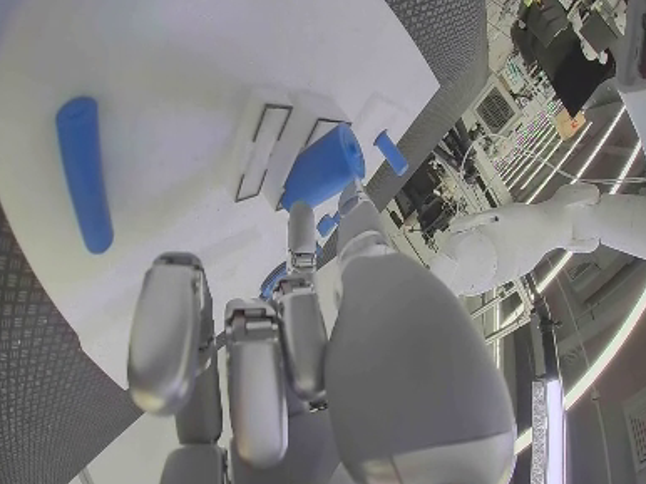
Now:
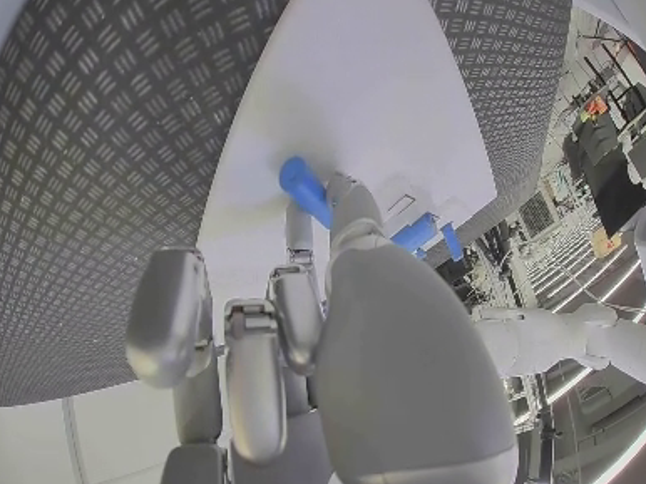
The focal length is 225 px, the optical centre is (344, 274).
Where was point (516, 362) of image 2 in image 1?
[498, 269]
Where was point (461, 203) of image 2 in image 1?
[390, 102]
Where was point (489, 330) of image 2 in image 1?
[463, 244]
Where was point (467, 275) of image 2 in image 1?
[437, 189]
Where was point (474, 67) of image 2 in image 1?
out of view
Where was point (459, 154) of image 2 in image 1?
[349, 26]
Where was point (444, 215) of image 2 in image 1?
[371, 123]
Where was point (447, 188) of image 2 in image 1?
[356, 83]
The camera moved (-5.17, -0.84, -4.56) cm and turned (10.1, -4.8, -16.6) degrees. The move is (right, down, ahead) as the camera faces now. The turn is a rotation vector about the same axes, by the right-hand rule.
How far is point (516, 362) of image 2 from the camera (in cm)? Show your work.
Match in image 1: (498, 269)
Lens distortion: too large to triangulate
Estimated depth: about 33.9 cm
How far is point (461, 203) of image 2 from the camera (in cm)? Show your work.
Match in image 1: (390, 102)
Lens distortion: too large to triangulate
Estimated depth: about 25.4 cm
